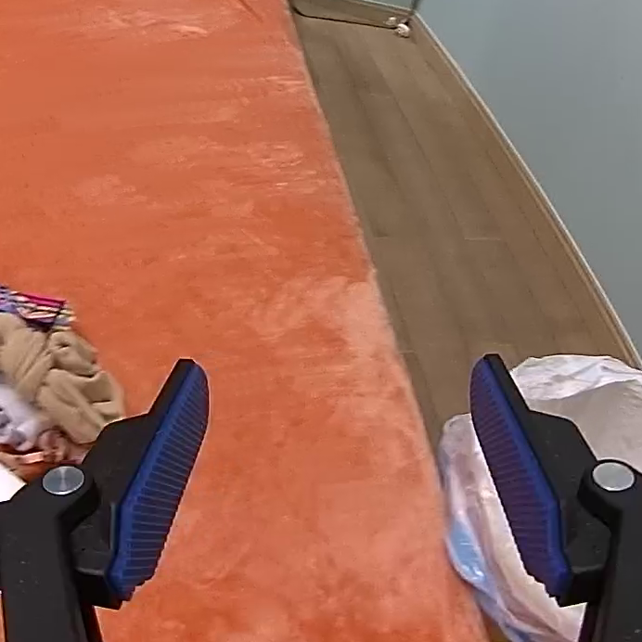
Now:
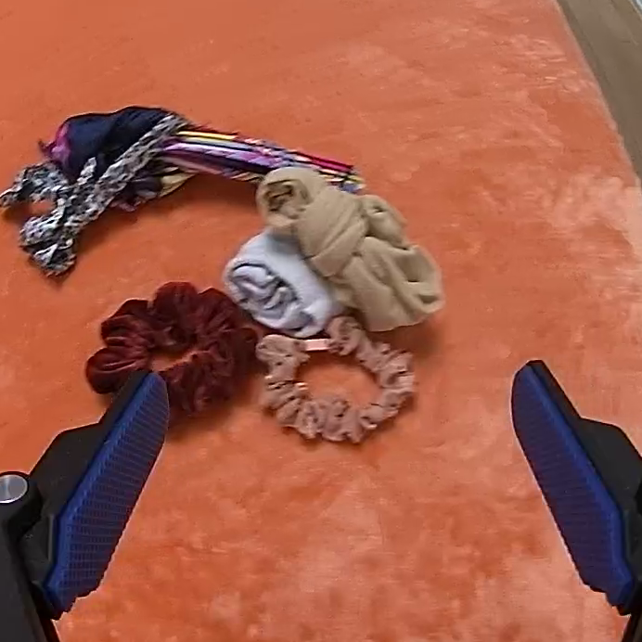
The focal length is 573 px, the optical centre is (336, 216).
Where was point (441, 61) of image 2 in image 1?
[172, 183]
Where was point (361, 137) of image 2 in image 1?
[87, 268]
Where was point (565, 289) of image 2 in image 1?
[267, 392]
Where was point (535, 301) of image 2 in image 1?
[235, 406]
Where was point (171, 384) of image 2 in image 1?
out of view
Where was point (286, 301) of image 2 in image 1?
[5, 423]
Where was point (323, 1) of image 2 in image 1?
[74, 132]
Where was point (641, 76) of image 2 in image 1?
[456, 138]
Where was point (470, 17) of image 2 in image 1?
[211, 131]
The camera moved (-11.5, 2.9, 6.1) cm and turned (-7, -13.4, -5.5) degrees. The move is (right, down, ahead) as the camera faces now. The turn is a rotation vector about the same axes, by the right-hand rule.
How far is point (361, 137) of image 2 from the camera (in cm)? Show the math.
Match in image 1: (87, 268)
Lens distortion: too large to triangulate
Depth by eye ≈ 41.3 cm
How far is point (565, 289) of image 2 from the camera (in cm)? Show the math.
Match in image 1: (267, 392)
Lens distortion: too large to triangulate
Depth by eye ≈ 35.5 cm
